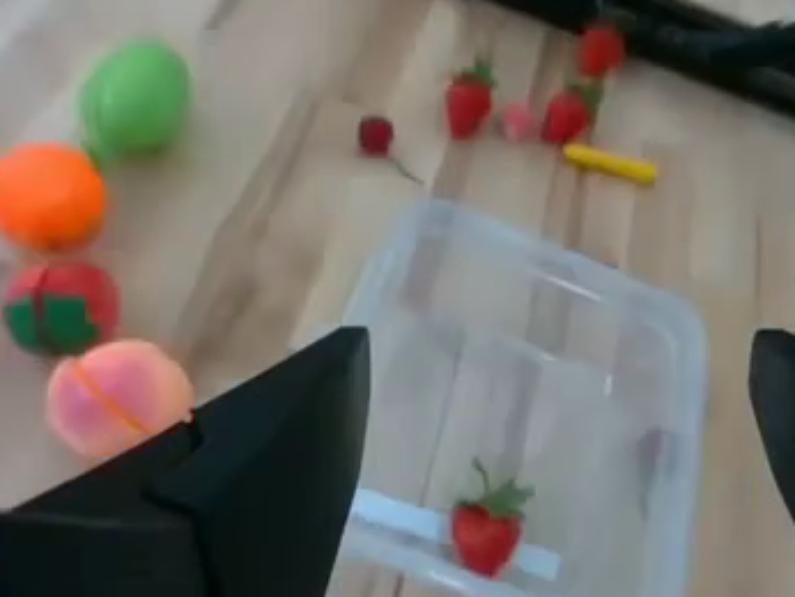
(1) For 'the gripper does not have the red berry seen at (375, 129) on its ___ side' to be accurate in the camera view, which word goes in the blank, right or left?
Solution: Right
(2) Sweeping right in the camera image, does the gripper travel away from or toward the red berry?
Solution: Away from
